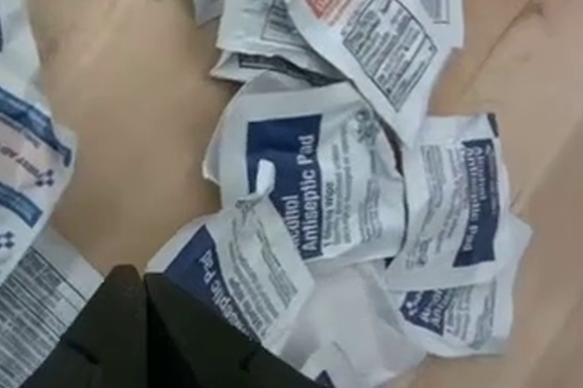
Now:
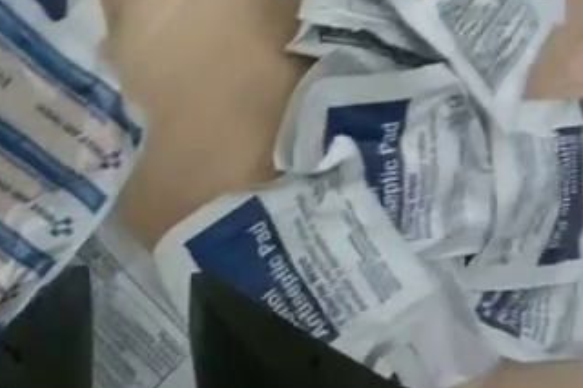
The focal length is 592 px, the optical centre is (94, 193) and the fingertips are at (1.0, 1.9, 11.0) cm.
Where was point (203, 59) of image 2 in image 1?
[132, 85]
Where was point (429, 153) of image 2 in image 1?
[343, 164]
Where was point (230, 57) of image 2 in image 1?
[158, 83]
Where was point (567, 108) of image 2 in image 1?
[474, 122]
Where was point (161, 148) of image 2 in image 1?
[92, 166]
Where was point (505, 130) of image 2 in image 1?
[410, 143]
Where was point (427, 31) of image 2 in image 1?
[334, 57]
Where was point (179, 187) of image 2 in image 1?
[114, 201]
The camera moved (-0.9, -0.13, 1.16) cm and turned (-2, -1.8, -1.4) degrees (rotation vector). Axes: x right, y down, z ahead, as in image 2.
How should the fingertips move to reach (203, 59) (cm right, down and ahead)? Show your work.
In image 1: (132, 85)
Lens distortion: small
Corrected for the turn = (132, 85) rotated by (2, 1.8, 1.4) degrees = (154, 64)
Parallax in x = 154 − 203 = -49 px
Pixels from centre = 154 − 94 = 60 px
Depth = (focal length × move right − pixels from centre × move ahead) / parallax = (592 × (-0.9) − 60 × 1.16) / (-49) = (-532.8 − 69.6) / (-49) = -602.4 / (-49) = 12.3 cm
Right of the camera = (x − centre x) × depth / focal length = (203 − 94) × 12.3 / 592 = 2.3 cm
Down from the camera = (y − centre y) × depth / focal length = (59 − 193) × 12.3 / 592 = -2.8 cm
Offset = (right, down, depth) − fingertips = (2.3, -2.8, 12.3) − (1.0, 1.9, 11.0) = (1.3, -4.7, 1.3) cm
Between the fingers? no
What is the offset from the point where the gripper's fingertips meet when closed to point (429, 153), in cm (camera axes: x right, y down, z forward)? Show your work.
In image 1: (343, 164)
Lens distortion: small
Corrected for the turn = (343, 164) rotated by (2, 1.8, 1.4) degrees = (367, 149)
Parallax in x = 367 − 429 = -62 px
Pixels from centre = 367 − 94 = 273 px
Depth = (focal length × move right − pixels from centre × move ahead) / parallax = (592 × (-0.9) − 273 × 1.16) / (-62) = (-532.8 − 316.68) / (-62) = -849.48 / (-62) = 13.7 cm
Right of the camera = (x − centre x) × depth / focal length = (429 − 94) × 13.7 / 592 = 7.8 cm
Down from the camera = (y − centre y) × depth / focal length = (153 − 193) × 13.7 / 592 = -0.9 cm
Offset = (right, down, depth) − fingertips = (7.8, -0.9, 13.7) − (1.0, 1.9, 11.0) = (6.8, -2.8, 2.7) cm
Between the fingers? no
